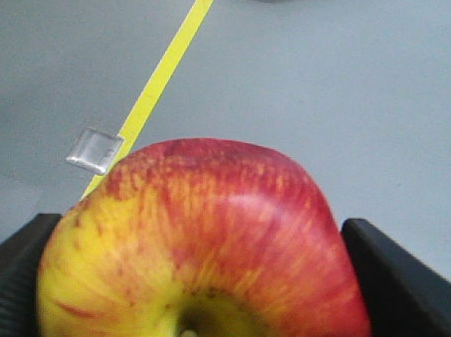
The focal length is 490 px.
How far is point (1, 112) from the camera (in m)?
1.40
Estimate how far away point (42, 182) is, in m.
1.27
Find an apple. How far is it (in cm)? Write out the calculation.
Position in the image: (200, 268)
Endpoints: (41, 260), (349, 260)
Span in the image = 349 - 41 = 308 px
Physical span ≈ 6.6 cm
Distance from the camera = focal length × physical span / span in the image = 490 × 6.6 / 308 = 10.5 cm
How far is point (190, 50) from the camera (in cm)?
145.9
